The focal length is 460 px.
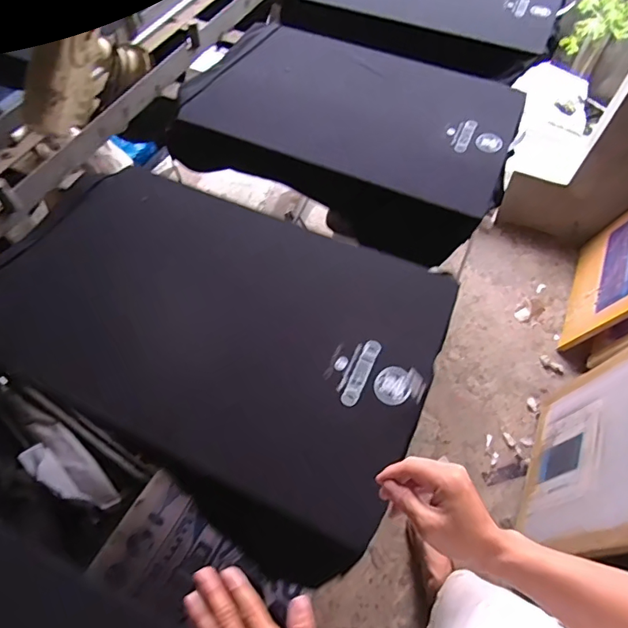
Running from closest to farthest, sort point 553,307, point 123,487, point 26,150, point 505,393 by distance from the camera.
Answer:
point 26,150
point 123,487
point 505,393
point 553,307

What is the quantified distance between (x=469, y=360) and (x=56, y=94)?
56.49 inches

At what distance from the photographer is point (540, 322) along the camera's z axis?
1.76 m

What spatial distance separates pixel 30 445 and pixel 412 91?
1272 millimetres

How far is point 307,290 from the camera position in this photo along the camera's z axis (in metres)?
0.74

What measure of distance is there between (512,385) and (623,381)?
1.478 ft

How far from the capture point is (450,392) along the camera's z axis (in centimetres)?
159.4

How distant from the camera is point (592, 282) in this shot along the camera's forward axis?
172.7cm

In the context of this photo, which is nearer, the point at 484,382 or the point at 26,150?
the point at 26,150

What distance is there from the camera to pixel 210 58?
1.26 metres

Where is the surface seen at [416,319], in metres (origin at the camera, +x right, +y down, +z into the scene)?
(0.149, 0.008, 0.664)

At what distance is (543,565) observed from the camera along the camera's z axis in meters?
0.42

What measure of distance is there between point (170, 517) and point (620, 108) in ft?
5.74

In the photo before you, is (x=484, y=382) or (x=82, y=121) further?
(x=484, y=382)

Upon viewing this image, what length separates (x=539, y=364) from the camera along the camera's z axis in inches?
65.83

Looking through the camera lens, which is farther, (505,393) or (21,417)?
(505,393)

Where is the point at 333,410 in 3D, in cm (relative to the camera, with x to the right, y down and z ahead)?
(2.7, 13.2, 62.5)

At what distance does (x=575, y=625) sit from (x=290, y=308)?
0.51m

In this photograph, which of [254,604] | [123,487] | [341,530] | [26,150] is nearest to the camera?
[254,604]

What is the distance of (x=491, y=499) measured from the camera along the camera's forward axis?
1444 millimetres

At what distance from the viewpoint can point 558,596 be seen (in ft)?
1.35

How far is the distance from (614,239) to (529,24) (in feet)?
3.10

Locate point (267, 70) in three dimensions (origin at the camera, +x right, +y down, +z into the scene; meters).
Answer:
(-0.098, -0.511, 0.962)
